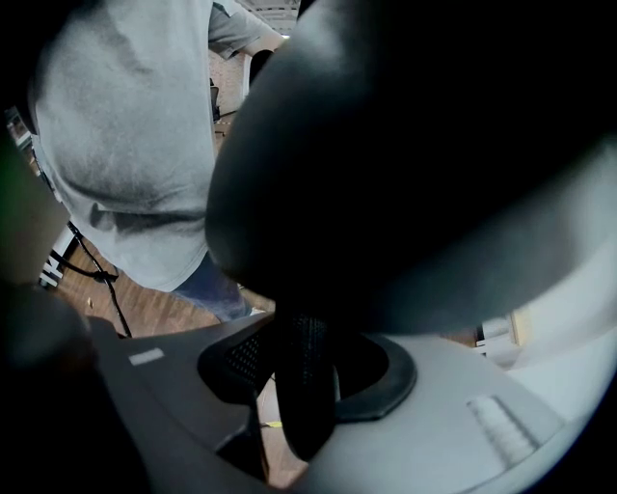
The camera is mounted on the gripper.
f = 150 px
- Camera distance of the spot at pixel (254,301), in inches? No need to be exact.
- 36 inches
